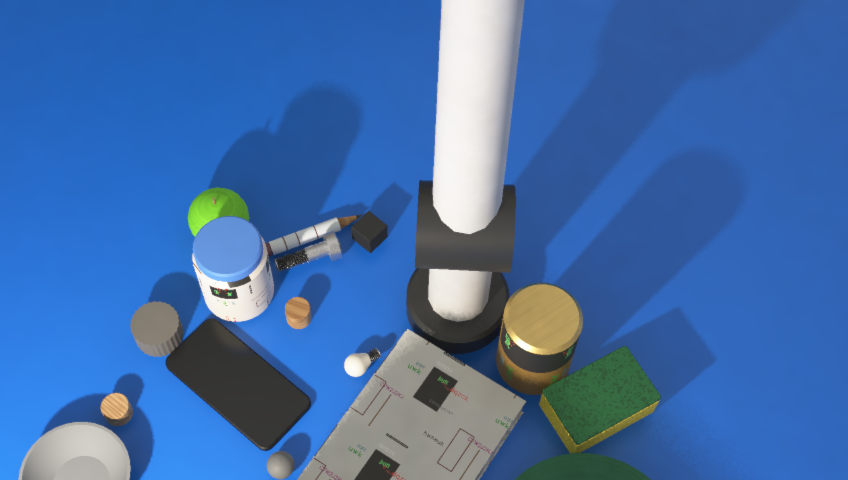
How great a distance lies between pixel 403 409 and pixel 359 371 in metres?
0.06

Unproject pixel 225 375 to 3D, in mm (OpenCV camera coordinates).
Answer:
(-197, 134, 1204)

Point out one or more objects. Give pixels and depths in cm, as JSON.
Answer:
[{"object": "cube", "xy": [369, 231], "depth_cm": 126.3}, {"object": "can", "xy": [538, 337], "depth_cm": 111.8}]

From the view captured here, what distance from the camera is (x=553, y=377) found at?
3.842 feet

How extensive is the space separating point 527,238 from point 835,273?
12.81 inches

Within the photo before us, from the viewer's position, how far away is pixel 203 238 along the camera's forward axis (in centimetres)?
116.9

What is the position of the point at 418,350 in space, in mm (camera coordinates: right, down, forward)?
(-5, 109, 1195)

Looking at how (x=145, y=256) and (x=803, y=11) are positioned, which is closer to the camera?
(x=145, y=256)

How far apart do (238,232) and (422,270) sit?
0.627 feet

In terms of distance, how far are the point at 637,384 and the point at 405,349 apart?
8.96 inches

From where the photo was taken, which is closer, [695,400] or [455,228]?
[455,228]

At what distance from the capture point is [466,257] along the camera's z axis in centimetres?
107.1

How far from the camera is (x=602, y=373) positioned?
3.866 ft

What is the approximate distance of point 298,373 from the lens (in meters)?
1.22

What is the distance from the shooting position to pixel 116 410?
117.0cm

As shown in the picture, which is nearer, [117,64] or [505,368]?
[505,368]

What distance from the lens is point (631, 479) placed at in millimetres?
1149

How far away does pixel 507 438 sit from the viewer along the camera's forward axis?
1186 mm
